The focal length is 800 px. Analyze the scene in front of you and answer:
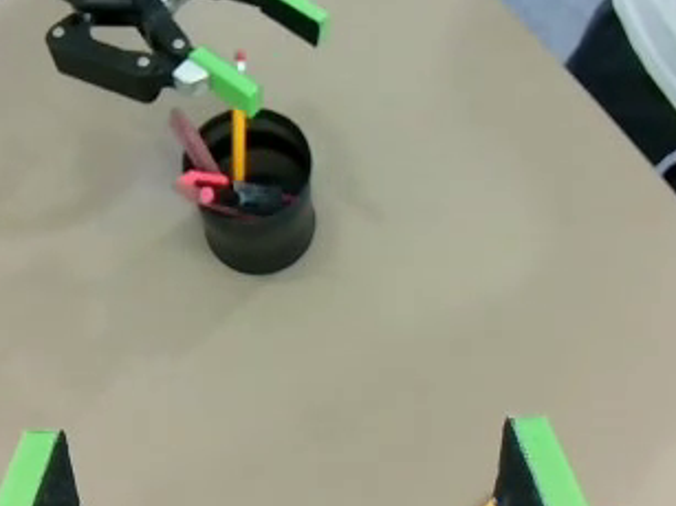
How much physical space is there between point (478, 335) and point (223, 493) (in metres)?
0.209

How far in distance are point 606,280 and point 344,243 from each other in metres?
0.198

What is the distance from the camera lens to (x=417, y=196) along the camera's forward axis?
0.599 meters

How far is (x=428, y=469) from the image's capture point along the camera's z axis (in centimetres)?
52.8

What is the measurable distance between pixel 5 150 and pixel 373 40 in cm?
31.8

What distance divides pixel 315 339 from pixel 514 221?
0.173 meters

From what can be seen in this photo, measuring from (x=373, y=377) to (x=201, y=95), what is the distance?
0.868 feet

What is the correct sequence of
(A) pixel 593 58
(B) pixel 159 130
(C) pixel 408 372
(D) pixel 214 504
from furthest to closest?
(A) pixel 593 58 → (B) pixel 159 130 → (C) pixel 408 372 → (D) pixel 214 504

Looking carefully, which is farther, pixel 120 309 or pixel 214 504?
pixel 120 309

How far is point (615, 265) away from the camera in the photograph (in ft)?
1.901

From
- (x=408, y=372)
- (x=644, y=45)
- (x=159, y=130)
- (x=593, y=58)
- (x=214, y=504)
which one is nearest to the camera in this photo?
(x=214, y=504)

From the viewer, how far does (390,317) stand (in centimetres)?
56.6

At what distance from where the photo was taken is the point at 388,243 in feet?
1.924

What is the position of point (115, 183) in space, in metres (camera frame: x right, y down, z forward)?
(-0.172, -0.053, 0.602)

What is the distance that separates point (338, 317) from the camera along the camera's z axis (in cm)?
56.6

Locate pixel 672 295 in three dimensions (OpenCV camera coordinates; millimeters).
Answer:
(254, 34, 571)

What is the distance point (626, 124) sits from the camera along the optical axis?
2.798ft

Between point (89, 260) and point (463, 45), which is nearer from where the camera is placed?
point (89, 260)

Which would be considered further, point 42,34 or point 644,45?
point 644,45

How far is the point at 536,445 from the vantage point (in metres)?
0.125

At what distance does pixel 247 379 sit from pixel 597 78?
54.8cm

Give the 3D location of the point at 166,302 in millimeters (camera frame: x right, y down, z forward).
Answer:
(-124, 36, 568)

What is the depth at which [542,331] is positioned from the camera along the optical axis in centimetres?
56.2
